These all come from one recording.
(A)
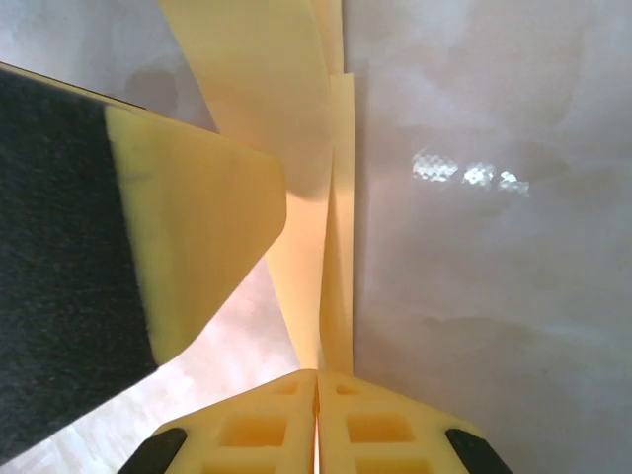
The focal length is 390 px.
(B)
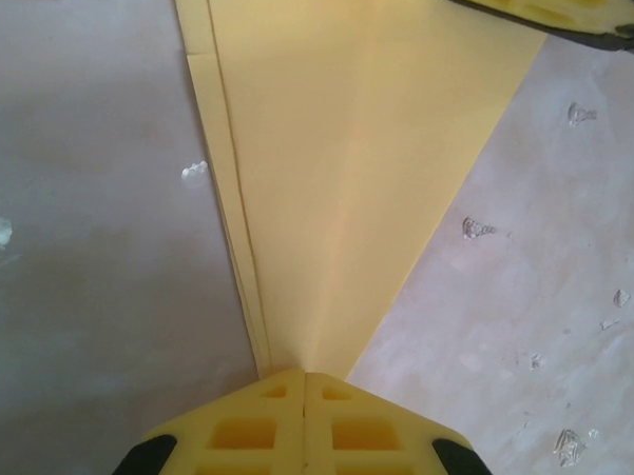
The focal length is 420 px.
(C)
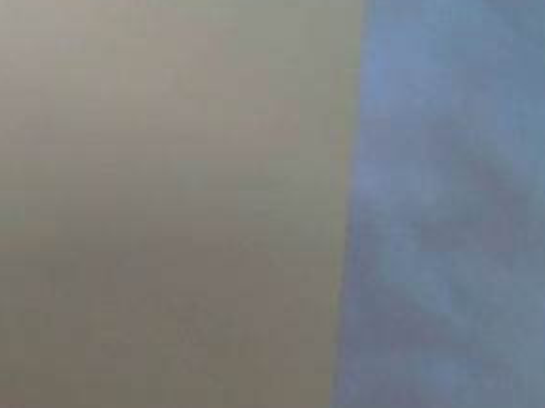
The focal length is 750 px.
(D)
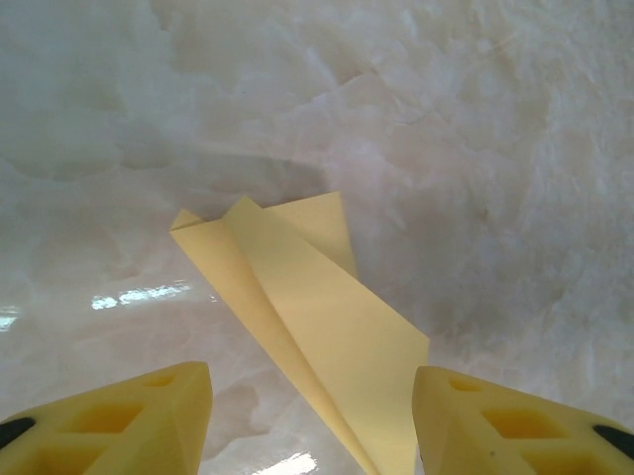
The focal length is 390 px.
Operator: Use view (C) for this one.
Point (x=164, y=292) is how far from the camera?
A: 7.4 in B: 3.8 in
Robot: B
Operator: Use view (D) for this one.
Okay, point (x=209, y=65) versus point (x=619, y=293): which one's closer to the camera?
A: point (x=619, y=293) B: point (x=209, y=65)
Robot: B
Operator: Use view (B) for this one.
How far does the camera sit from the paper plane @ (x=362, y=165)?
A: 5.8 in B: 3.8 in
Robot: B
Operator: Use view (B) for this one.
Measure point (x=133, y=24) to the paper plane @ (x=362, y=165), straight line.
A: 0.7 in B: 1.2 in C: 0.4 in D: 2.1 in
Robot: D
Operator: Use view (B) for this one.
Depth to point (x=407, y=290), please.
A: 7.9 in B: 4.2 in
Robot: B
